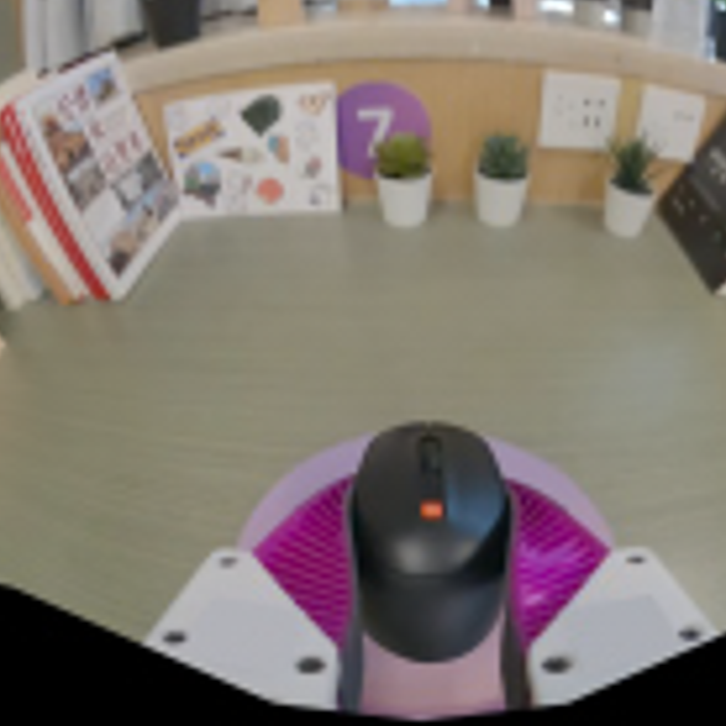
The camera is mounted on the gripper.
Please tell me the depth of the spot at (92, 418) as seen from the camera. In millimetres, please. Roughly is fine. Tell me briefly.
Answer: Depth: 345 millimetres.
How much extra distance from the camera does the counter near (412, 339) have compared with the spot at (660, 607) in millimetres? Roughly is fine. Answer in a sentence.
Answer: The gap is 303 millimetres.
Looking at this photo, is the mouse near (423, 555) or the spot at (607, 276) farther from where the picture was taken? Answer in a sentence.
Answer: That would be the spot at (607, 276).
Can you measure the counter near (412, 339) to the mouse near (423, 555) in millimetres? Roughly is fine. Answer in a sentence.
Answer: They're about 269 millimetres apart.
Which is nearer in depth, the spot at (155, 497) or the spot at (265, 349)? Answer in a sentence.
Answer: The spot at (155, 497) is closer.
Distance of the spot at (544, 649) from the lens in millimetres? Roughly is fine. Tell me briefly.
Answer: 68 millimetres from the camera.
How far would I have to move to get from the spot at (391, 397) to the spot at (92, 418) in a straight line in millimetres? Roughly is fine. Tell me briefly.
Answer: ~258 millimetres
Find the depth of the spot at (391, 397). In millimetres, please. Roughly is fine. Tell me briefly.
Answer: 338 millimetres, roughly.
